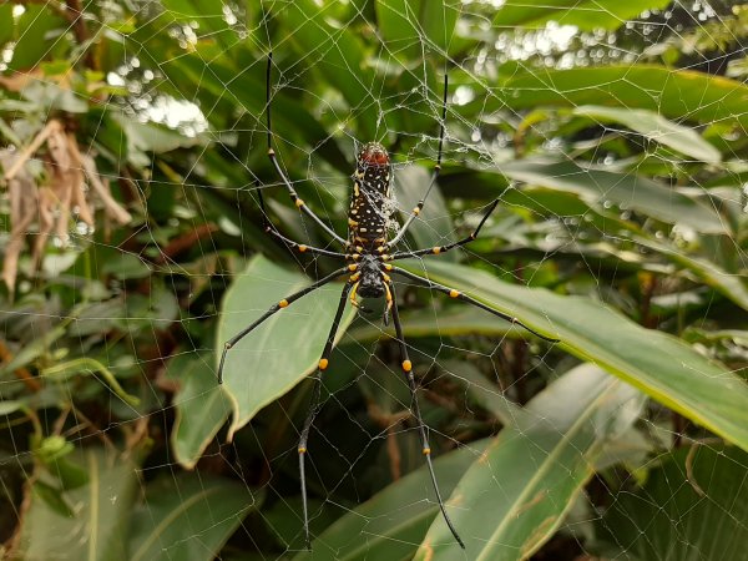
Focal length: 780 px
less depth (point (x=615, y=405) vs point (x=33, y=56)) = point (x=615, y=405)
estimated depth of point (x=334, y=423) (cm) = 24.7
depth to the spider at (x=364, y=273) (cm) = 22.7
